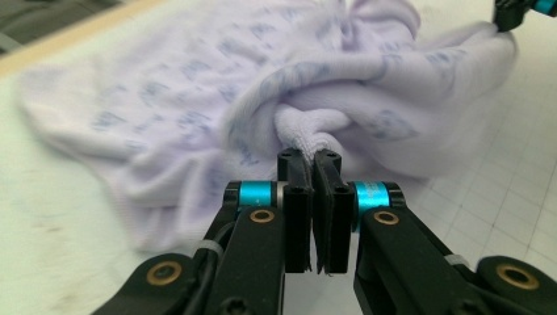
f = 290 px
Query: I need to know which of pixel (x=71, y=89) and pixel (x=214, y=261) is farther from the camera.
Result: Pixel (x=71, y=89).
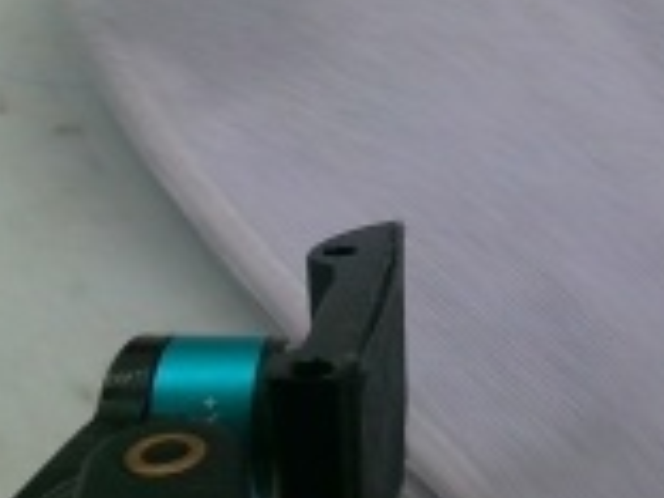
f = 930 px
Query: I need to know which of pixel (x=112, y=151) and pixel (x=461, y=317) is farther from the camera.
Result: Pixel (x=112, y=151).
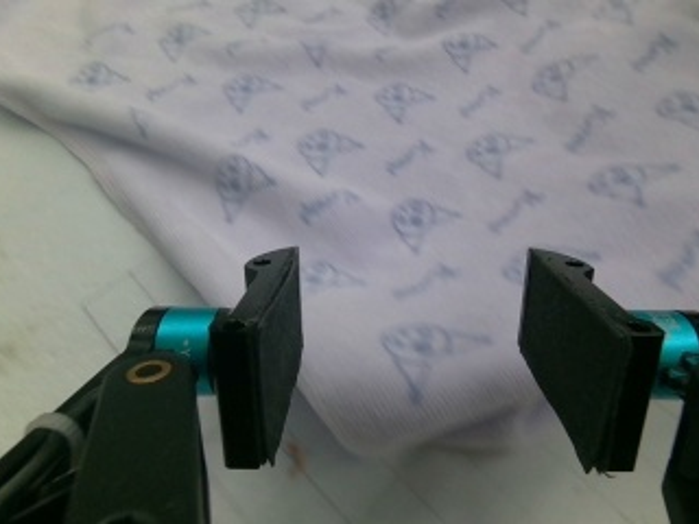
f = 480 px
Query: I need to know which of pixel (x=359, y=99) and pixel (x=490, y=328) is farther from the camera.
Result: Pixel (x=359, y=99).
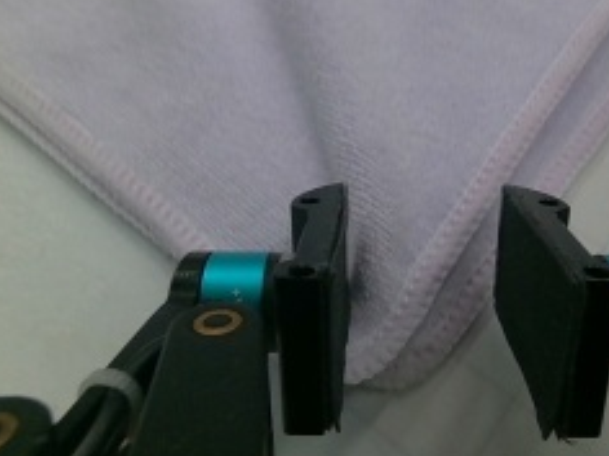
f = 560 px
Query: I need to know which of pixel (x=483, y=356) and pixel (x=55, y=153) is farther from the camera.
Result: Pixel (x=55, y=153).
